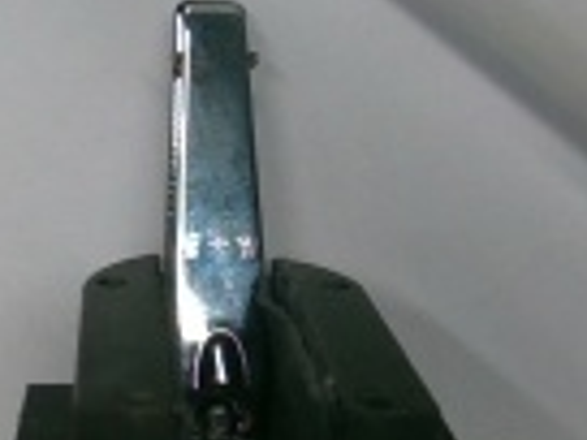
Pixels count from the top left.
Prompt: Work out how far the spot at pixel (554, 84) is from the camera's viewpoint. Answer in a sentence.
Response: Seen from the camera, the spot at pixel (554, 84) lies at a depth of 12.3 cm.

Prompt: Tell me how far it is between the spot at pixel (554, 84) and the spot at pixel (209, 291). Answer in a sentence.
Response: The spot at pixel (554, 84) and the spot at pixel (209, 291) are 5.6 cm apart.

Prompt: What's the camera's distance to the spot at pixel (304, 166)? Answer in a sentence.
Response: The camera is separated from the spot at pixel (304, 166) by 11.8 cm.

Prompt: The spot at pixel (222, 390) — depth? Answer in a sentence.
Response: The distance between the lens and the spot at pixel (222, 390) is 8.8 cm.

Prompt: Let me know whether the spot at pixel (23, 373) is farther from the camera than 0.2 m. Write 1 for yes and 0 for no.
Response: 0

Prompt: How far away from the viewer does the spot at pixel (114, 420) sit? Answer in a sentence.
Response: Looking through the camera, the spot at pixel (114, 420) is about 6.9 cm away.

